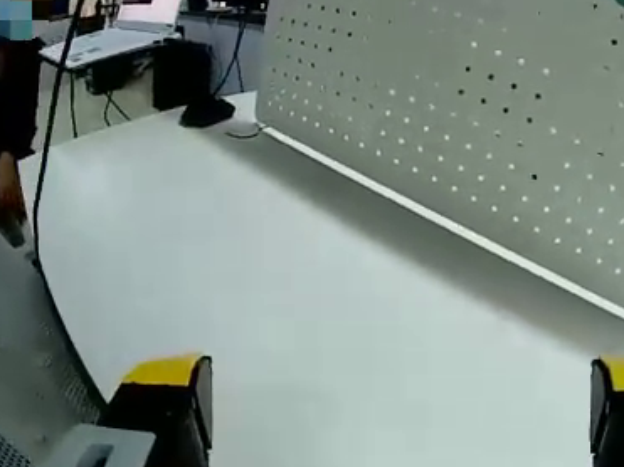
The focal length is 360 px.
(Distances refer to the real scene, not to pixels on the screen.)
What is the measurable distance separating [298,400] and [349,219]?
21.7cm

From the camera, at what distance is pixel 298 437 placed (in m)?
0.196

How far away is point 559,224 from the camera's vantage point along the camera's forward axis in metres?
0.292

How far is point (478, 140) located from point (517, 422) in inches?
10.49

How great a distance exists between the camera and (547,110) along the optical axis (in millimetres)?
256

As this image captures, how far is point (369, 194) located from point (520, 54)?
242mm

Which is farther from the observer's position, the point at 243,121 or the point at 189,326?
the point at 243,121

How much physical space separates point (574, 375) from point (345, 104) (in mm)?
390

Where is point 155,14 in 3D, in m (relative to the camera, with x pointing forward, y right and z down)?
(0.632, -0.383, -0.462)

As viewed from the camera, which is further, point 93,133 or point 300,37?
point 93,133

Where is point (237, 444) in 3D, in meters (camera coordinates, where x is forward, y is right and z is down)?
(0.189, -0.052, 0.129)

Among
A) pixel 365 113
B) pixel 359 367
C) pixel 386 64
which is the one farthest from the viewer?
pixel 365 113

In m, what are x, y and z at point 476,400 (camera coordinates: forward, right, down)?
(0.216, 0.110, 0.125)

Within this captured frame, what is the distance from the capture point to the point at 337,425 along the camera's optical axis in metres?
0.204

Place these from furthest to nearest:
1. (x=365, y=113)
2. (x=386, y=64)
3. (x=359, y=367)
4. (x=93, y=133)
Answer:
(x=93, y=133), (x=365, y=113), (x=386, y=64), (x=359, y=367)

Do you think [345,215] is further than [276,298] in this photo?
Yes

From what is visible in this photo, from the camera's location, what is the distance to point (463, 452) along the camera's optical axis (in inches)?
7.28

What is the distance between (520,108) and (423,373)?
252mm

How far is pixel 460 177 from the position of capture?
0.352 m

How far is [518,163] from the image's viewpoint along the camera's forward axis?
0.299 meters

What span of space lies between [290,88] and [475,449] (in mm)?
474

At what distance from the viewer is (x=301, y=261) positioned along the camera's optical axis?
32.7 centimetres

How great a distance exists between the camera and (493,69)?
277mm
